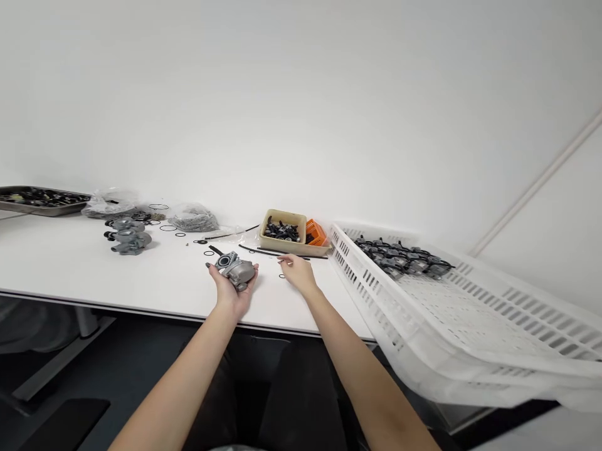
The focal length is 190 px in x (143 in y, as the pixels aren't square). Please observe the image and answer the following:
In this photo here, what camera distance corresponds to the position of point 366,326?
1.378 feet

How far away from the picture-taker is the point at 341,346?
30.4 centimetres

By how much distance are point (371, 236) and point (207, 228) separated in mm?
658

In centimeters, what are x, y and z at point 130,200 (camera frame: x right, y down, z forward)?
(-59.8, -11.5, 61.9)

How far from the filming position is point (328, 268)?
67.5cm

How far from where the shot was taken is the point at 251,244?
659mm

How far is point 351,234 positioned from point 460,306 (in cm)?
41.6

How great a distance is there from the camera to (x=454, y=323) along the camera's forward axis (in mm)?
515

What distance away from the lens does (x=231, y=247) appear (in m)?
0.637

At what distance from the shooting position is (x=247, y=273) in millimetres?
386

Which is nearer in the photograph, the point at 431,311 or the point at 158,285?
the point at 158,285

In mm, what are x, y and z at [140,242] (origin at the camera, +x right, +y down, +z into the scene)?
(-413, 57, 461)

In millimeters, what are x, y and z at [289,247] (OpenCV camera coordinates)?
(-42, 99, 657)

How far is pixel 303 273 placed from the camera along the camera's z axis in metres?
0.402

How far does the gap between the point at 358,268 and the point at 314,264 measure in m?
0.237

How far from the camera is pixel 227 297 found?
0.341 m

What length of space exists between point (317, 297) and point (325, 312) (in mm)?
33

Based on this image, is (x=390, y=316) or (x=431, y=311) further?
(x=431, y=311)

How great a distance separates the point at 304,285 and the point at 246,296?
0.122m

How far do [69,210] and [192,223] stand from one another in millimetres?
391
